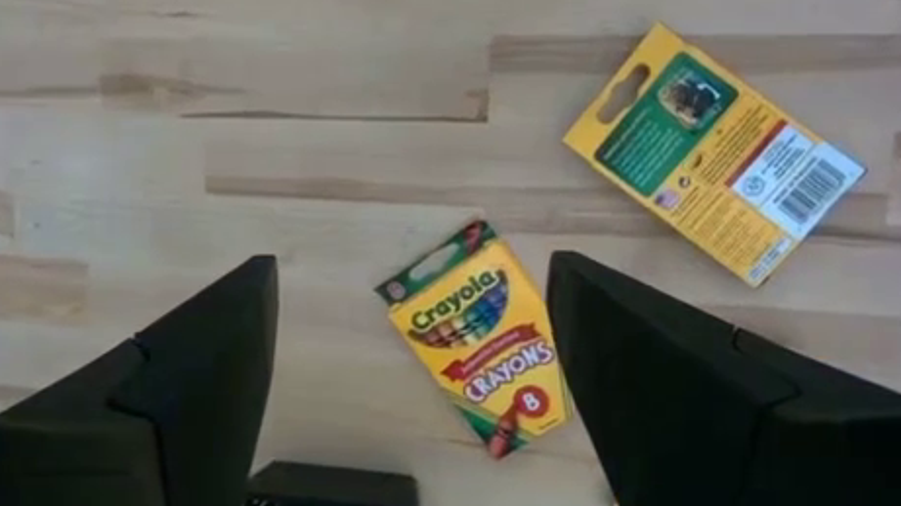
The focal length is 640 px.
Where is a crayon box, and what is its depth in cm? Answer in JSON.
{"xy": [468, 313], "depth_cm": 33.1}
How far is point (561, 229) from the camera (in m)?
0.326
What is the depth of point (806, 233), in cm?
29.3
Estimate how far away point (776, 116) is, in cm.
28.8
